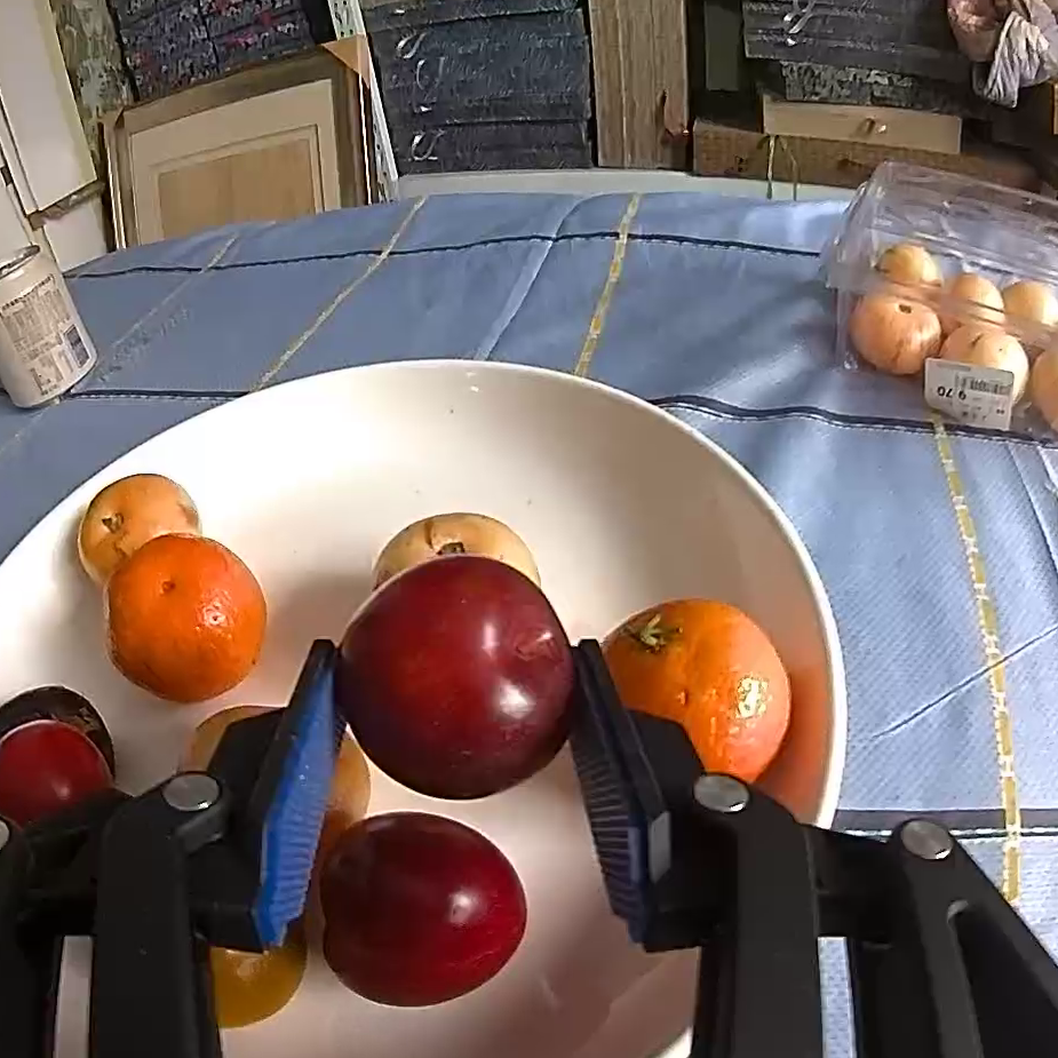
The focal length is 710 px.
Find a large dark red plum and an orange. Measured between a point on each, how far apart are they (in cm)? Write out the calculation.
Large dark red plum: at (459, 678), depth ≈ 10.2 cm
Orange: at (699, 690), depth ≈ 12.8 cm
Gap in the image plane ≈ 4.9 cm
Depth gap = 12.8 − 10.2 = 2.6 cm
Straight-line distance = √(gap in the image plane² + depth gap²) = √(4.9² + 2.6²) = 5.5 cm
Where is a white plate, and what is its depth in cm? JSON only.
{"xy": [442, 421], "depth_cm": 25.4}
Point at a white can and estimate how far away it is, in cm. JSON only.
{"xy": [30, 324], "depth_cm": 35.3}
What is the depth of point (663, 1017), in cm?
9.2
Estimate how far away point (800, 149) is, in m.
0.945
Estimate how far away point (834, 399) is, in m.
0.258
